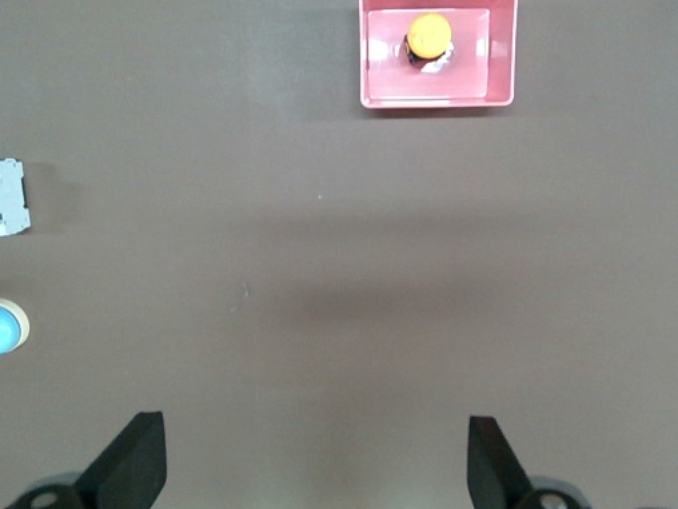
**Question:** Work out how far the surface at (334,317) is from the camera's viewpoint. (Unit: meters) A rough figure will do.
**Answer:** 0.61 m.

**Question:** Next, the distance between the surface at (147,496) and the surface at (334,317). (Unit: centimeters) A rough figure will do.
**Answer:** 47 cm.

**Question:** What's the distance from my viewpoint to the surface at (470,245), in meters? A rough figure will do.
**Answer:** 0.58 m.

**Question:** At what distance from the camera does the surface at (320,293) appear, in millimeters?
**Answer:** 603 mm.

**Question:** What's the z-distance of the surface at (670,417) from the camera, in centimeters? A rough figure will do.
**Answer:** 63 cm.

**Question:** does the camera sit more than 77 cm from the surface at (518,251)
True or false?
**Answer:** False.

